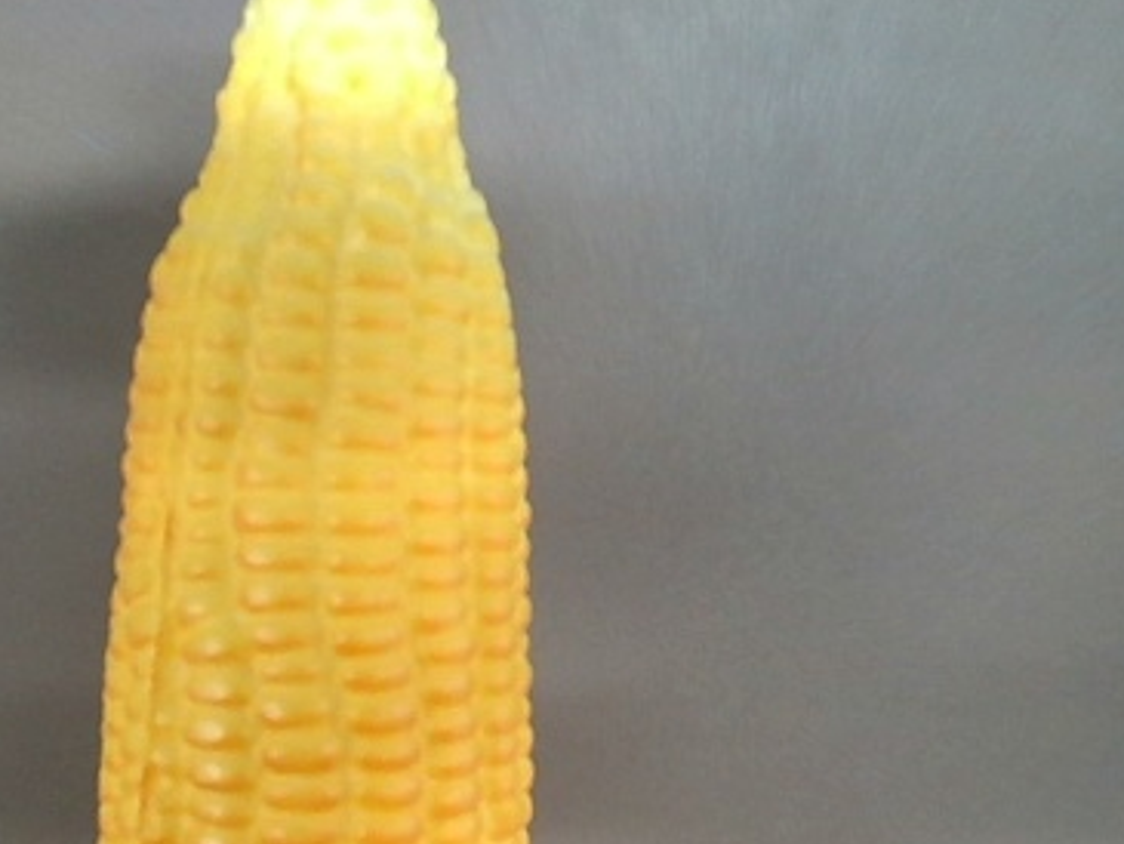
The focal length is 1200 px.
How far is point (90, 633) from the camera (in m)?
0.230
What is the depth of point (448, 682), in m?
0.125
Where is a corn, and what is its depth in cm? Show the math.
Location: (312, 787)
Endpoints: (114, 593), (527, 606)
Size in pixels = √((527 - 114)² + (606 - 593)²) = 413 px
Actual size ≈ 4.5 cm
Depth = focal length × actual size / size in pixels = 1200 × 4.5 / 413 = 13.1 cm
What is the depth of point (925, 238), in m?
0.198
